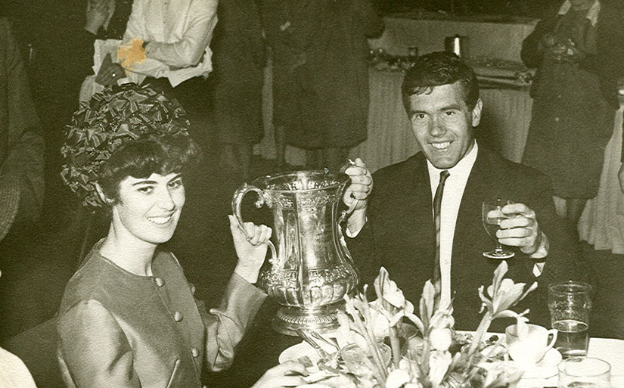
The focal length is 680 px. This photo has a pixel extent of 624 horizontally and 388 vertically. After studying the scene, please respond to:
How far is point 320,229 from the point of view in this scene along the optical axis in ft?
4.33

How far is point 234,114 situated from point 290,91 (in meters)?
0.39

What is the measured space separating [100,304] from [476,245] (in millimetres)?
1003

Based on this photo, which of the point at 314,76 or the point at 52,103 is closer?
the point at 52,103

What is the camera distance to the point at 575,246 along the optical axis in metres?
3.54

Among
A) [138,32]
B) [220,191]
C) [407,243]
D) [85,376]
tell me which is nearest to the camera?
[85,376]

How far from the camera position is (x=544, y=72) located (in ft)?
11.4

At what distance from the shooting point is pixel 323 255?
132 centimetres

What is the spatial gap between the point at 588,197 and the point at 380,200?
194 cm

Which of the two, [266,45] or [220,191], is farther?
[266,45]

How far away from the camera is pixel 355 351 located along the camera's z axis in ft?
2.81

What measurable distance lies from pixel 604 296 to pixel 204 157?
2.51m

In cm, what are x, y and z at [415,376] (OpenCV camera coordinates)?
(12, 21, 77)

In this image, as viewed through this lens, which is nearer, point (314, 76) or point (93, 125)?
point (93, 125)

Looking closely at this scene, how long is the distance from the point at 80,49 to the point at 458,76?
195 cm

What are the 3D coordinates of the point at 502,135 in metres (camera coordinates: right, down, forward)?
(1.03, -0.32, 3.69)

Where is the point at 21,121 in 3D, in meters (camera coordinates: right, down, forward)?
(-0.88, -0.22, 2.06)

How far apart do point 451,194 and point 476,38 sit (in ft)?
10.9

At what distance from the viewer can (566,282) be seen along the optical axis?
137cm

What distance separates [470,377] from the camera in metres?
0.83

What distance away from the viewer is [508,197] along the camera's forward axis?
1826 millimetres

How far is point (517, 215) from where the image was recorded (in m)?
1.49

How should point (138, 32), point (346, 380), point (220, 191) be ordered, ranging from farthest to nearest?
point (220, 191) → point (138, 32) → point (346, 380)
